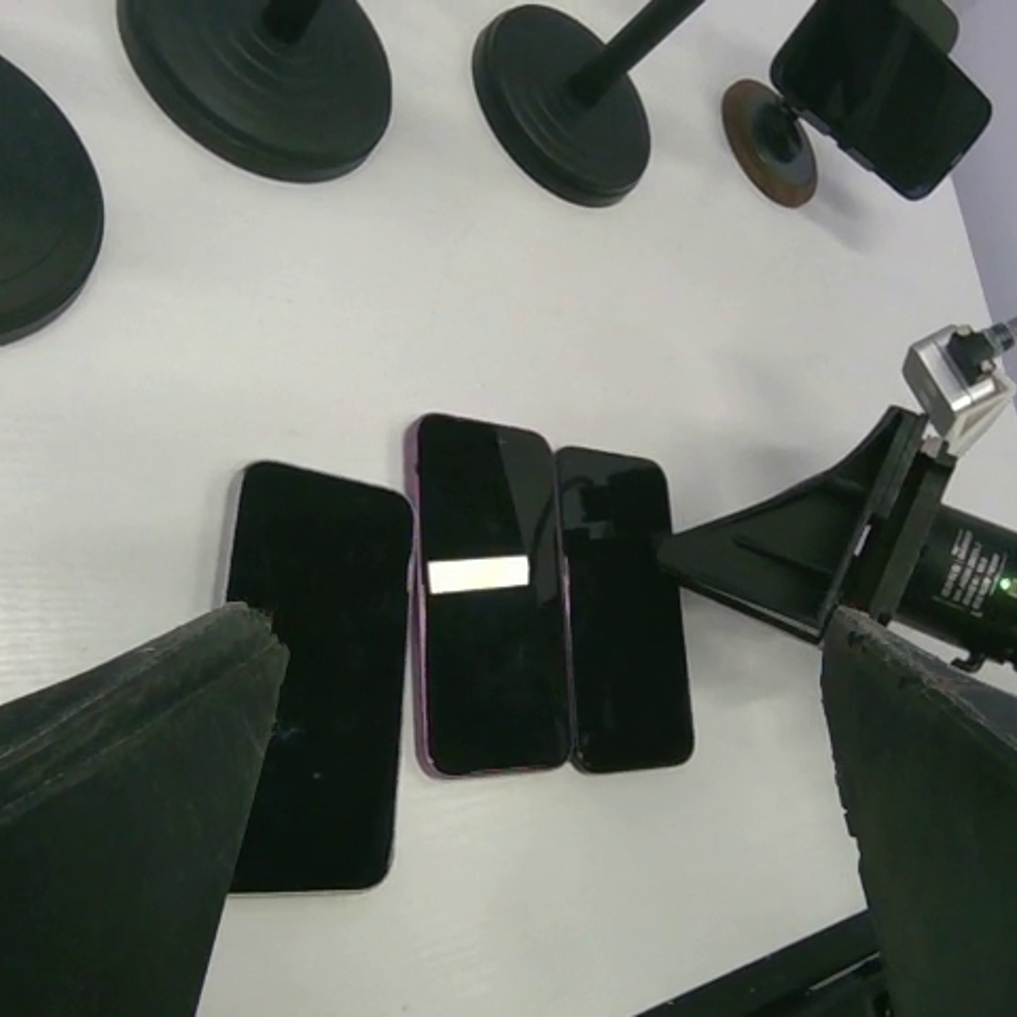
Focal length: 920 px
Measured in 3D, the distance from the gooseneck stand at <265, 75> to the dark phone at <626, 634> is 27.8 cm.
Measured along its longest side, the dark phone at <626, 634> is about 14.5 cm.
